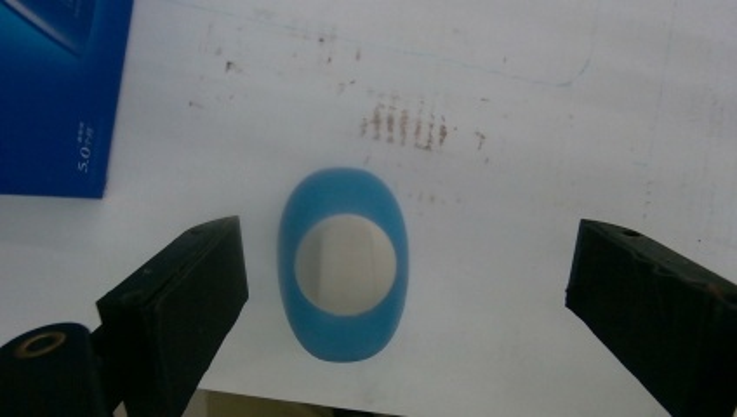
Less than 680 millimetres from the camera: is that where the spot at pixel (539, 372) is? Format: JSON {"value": true}
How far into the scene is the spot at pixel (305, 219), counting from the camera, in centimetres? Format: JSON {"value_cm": 13.2}
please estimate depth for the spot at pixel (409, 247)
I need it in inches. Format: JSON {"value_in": 12.4}
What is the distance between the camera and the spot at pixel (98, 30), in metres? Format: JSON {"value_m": 0.255}
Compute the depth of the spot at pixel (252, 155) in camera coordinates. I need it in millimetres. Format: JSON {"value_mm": 301}
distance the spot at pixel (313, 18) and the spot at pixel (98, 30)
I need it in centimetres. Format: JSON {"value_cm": 15.2}
